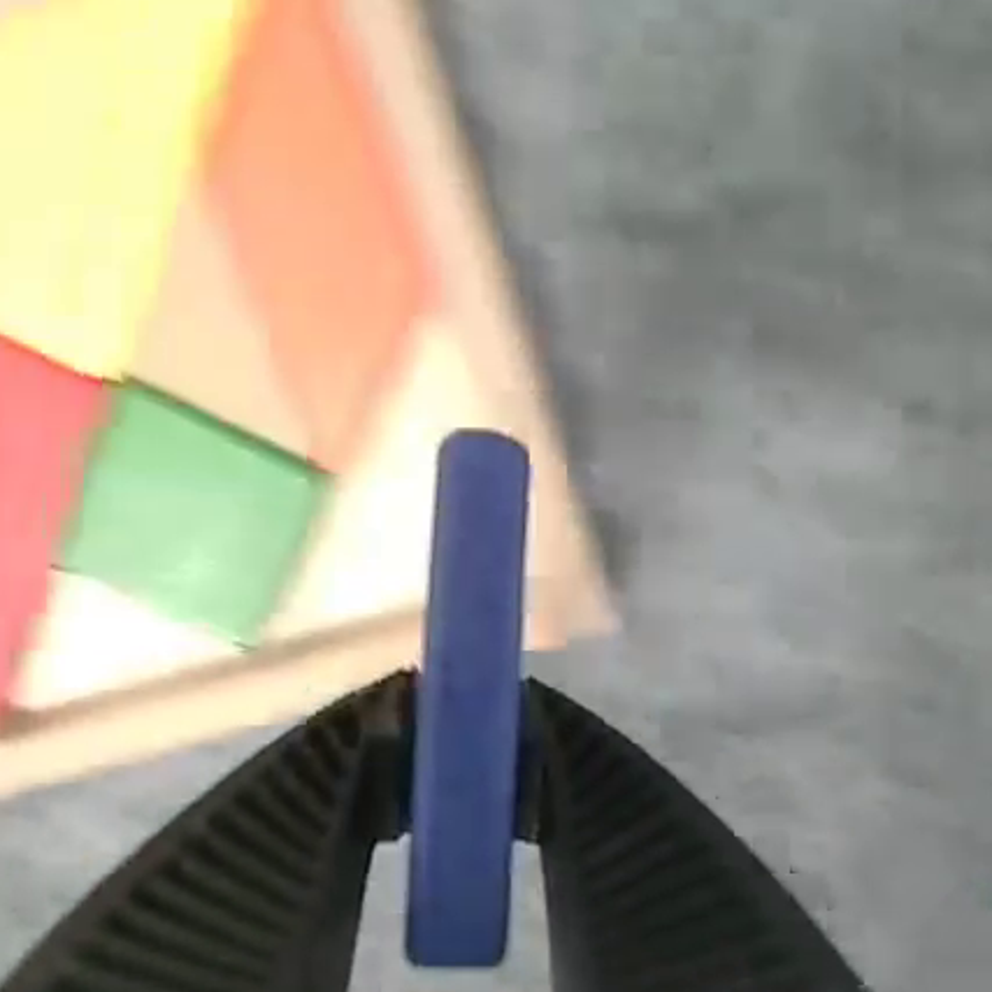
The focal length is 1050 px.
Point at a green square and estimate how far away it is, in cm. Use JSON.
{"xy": [196, 514], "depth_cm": 17.6}
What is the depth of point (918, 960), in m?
0.200
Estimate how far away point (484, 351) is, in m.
0.159
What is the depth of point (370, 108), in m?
0.148
